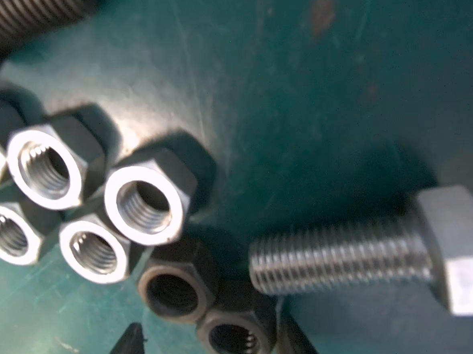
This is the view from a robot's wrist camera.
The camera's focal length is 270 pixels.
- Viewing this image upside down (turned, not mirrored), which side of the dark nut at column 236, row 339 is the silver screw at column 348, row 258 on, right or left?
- left
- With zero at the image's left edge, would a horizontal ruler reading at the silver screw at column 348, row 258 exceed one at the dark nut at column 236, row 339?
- yes
